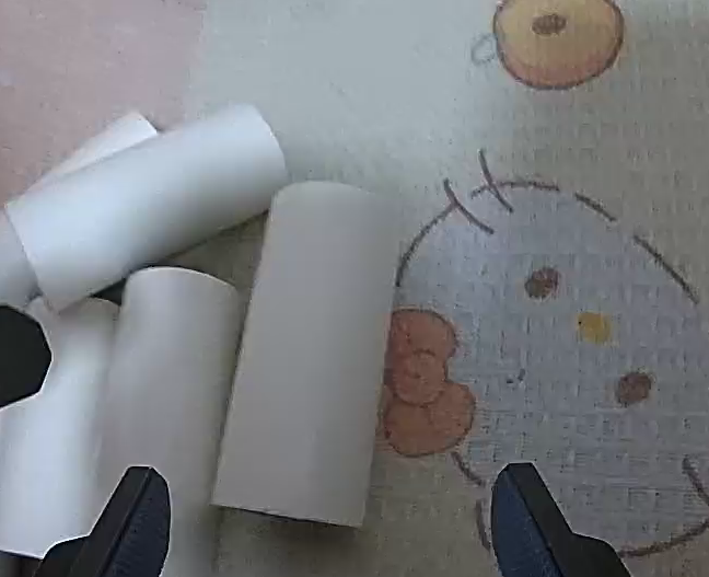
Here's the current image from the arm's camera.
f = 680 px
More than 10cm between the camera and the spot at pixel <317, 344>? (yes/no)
yes

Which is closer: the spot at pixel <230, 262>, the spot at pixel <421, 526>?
The spot at pixel <421, 526> sits closer.

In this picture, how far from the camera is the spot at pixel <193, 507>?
Somewhere near 21.4cm.

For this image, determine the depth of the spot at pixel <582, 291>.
Somewhere near 20.6cm.

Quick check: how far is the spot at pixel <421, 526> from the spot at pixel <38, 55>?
Just about 26.2cm.

